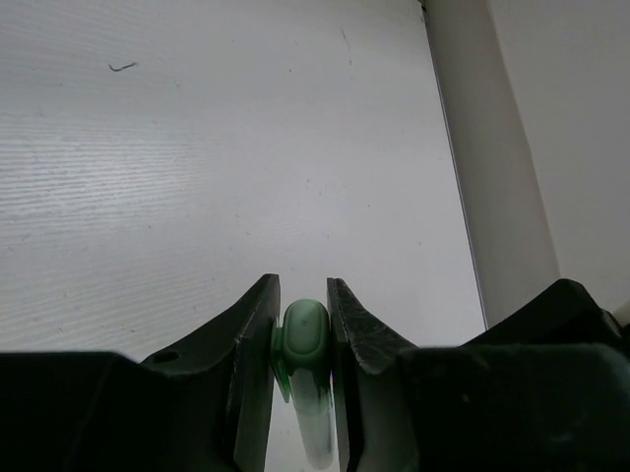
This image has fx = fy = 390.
<question>Find the depth of the spot at pixel <362, 354>. Answer in a sentence.</question>
<answer>The camera is 2.9 in from the spot at pixel <362, 354>.</answer>
<question>Less than 30 in between the lens and the spot at pixel <209, 115>?</question>
<answer>Yes</answer>
<question>Depth reading at the spot at pixel <322, 373>? Tell me briefly.</question>
<answer>Approximately 4.4 in.</answer>
